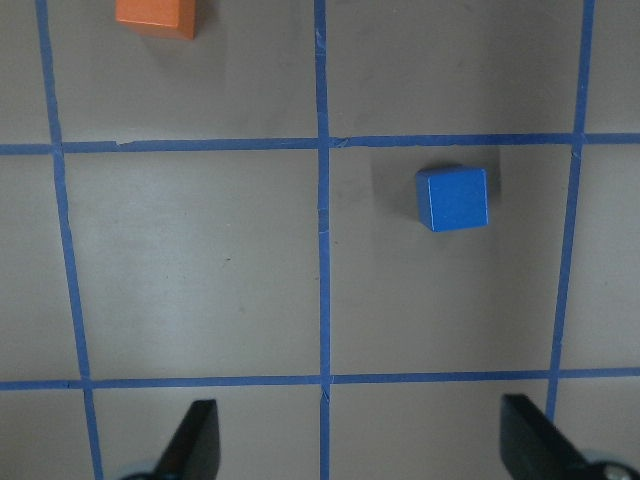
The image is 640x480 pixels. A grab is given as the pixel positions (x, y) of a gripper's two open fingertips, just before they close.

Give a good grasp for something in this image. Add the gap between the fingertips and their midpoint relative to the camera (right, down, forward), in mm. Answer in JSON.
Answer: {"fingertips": [[439, 154], [456, 237]], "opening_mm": 78, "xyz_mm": [114, -39, 421]}

